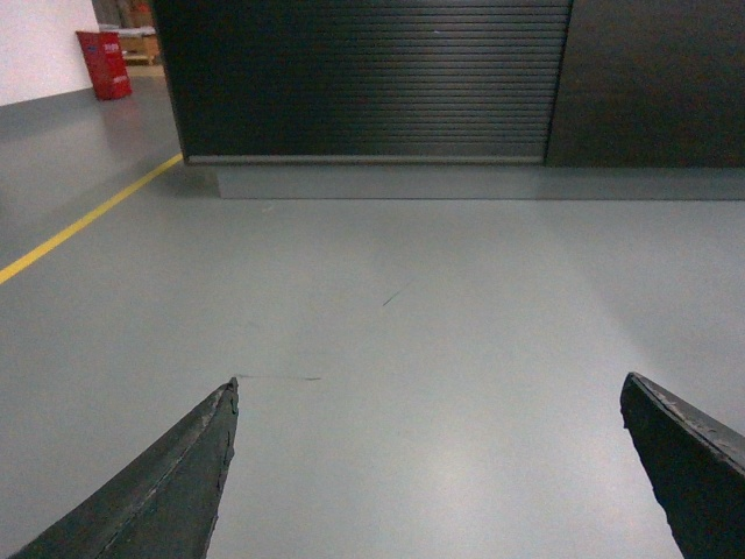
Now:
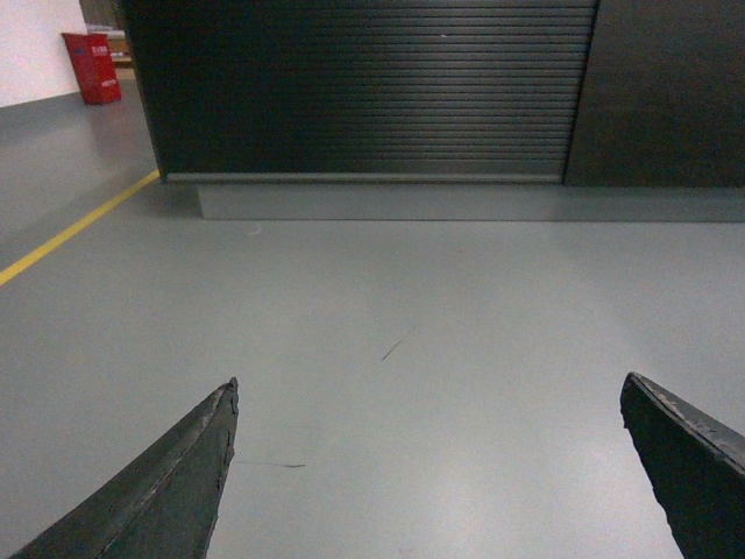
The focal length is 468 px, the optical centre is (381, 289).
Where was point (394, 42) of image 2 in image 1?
[393, 37]
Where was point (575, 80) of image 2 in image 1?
[554, 71]
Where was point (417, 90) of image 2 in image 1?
[413, 80]
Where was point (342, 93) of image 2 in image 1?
[347, 83]
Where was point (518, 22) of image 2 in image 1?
[503, 19]
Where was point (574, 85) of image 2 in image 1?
[553, 75]
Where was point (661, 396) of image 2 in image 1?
on the gripper
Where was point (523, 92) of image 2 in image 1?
[508, 82]
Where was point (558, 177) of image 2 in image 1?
[540, 158]
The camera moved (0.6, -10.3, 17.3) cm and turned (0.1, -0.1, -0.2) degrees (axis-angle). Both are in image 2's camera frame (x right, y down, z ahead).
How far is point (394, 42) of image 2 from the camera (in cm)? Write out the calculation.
In image 1: (393, 37)
Lens distortion: small
Corrected for the turn = (393, 37) rotated by (-0.1, 0.1, 0.2) degrees = (395, 38)
Shift in y = 38 - 42 = -4 px, too small to triangulate
Depth by eye: about 133.0 cm
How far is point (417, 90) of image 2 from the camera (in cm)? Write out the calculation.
In image 1: (413, 80)
Lens distortion: small
Corrected for the turn = (413, 80) rotated by (-0.1, 0.1, 0.2) degrees = (415, 81)
Shift in y = 81 - 90 = -9 px, too small to triangulate
Depth by eye: about 139.1 cm
